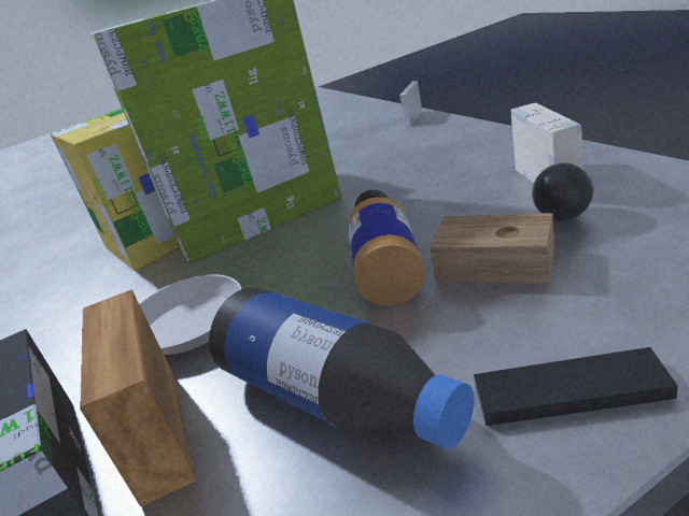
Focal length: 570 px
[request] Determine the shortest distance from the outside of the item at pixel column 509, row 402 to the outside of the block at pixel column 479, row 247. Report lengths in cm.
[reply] 8.1 cm
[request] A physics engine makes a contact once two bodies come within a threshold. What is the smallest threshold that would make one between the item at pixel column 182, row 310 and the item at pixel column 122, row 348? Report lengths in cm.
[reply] 0.9 cm
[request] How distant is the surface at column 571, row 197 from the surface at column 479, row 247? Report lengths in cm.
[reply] 8.7 cm
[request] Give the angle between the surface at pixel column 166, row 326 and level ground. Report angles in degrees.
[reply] 0 deg
